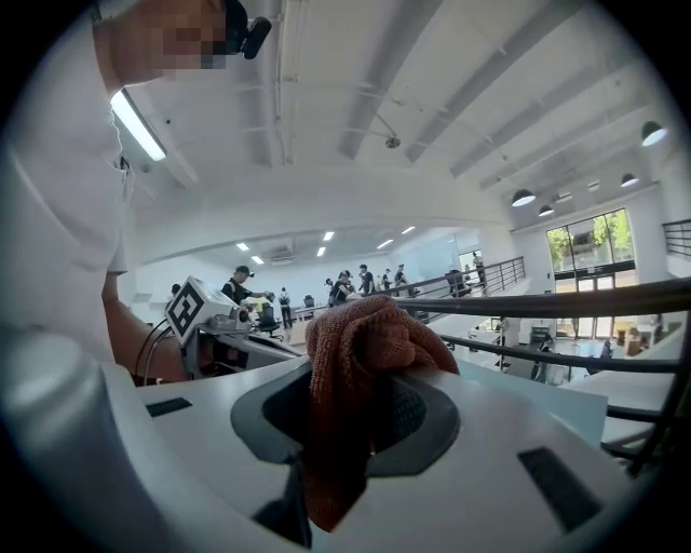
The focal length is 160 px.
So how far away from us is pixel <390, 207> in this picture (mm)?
2975 mm
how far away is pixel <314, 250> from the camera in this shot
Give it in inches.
223.3 in
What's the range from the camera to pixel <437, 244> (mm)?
5504 mm
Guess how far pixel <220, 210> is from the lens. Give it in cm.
208.2 cm
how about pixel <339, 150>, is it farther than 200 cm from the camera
yes
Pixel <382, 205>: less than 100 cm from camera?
no
